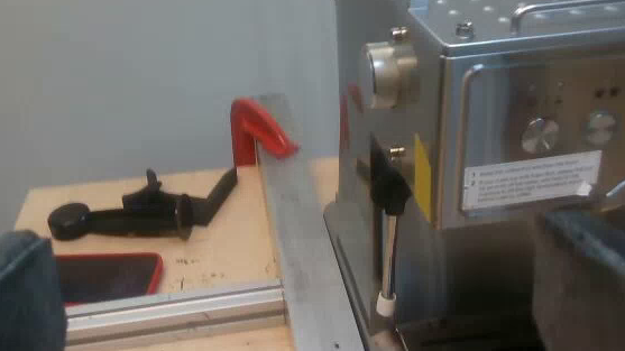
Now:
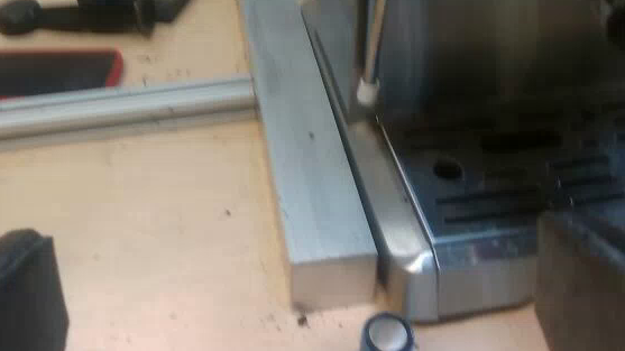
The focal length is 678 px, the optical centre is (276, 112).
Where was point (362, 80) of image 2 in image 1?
[381, 295]
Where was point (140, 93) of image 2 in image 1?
[180, 300]
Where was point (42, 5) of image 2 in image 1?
[91, 210]
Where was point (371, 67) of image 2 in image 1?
[388, 284]
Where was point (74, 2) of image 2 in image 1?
[120, 207]
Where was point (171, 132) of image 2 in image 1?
[206, 337]
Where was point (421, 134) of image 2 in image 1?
[438, 343]
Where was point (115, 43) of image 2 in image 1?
[156, 246]
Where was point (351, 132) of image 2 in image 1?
[373, 343]
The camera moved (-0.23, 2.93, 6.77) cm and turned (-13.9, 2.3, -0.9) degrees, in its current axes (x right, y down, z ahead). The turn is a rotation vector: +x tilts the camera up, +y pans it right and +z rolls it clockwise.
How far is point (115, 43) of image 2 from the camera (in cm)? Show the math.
In image 1: (156, 246)
Lens distortion: small
Without the rotation = (156, 246) rotated by (13.9, -2.3, 0.9) degrees = (129, 78)
Disparity in y = 78 - 43 = 35 px
Pixels from centre = 78 - 112 = -34 px
Depth = (focal length · move down - pixels from centre · move ahead) / disparity = (678 · 2.93 - (-34) · 6.77) / 35 = (1986.54 - (-230.18)) / 35 = 2216.72 / 35 = 63.3 cm
